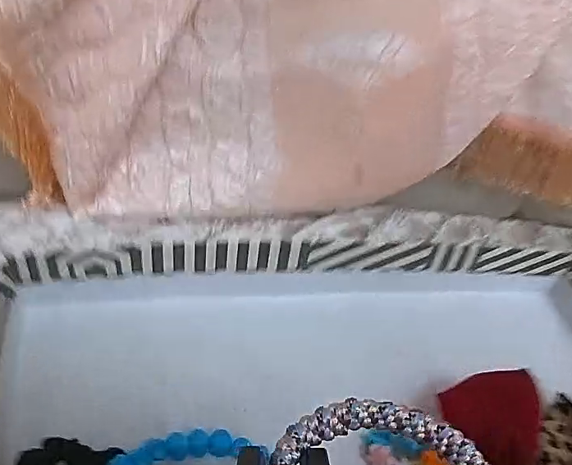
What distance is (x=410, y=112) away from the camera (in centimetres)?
29.1

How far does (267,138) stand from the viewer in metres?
0.306

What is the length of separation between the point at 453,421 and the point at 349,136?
0.572ft

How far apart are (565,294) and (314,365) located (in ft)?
0.591

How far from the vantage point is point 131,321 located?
236 mm

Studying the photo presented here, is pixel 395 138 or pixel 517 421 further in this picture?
pixel 395 138

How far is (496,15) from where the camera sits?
0.262 m

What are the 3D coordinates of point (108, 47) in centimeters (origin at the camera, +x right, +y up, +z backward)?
(-9.6, 10.7, -25.8)

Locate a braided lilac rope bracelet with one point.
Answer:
[448, 444]

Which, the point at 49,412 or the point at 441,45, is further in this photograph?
the point at 441,45

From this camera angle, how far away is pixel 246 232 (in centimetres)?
24.7

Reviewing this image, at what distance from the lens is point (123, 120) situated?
285 millimetres

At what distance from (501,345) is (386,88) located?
6.33 inches

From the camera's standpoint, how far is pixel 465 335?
26.3cm

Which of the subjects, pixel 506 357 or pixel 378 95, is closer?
pixel 506 357

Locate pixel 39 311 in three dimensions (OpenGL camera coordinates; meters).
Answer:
(-0.124, -0.035, -0.231)

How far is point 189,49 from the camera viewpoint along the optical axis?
28.2 cm

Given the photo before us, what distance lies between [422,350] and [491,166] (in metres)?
0.149
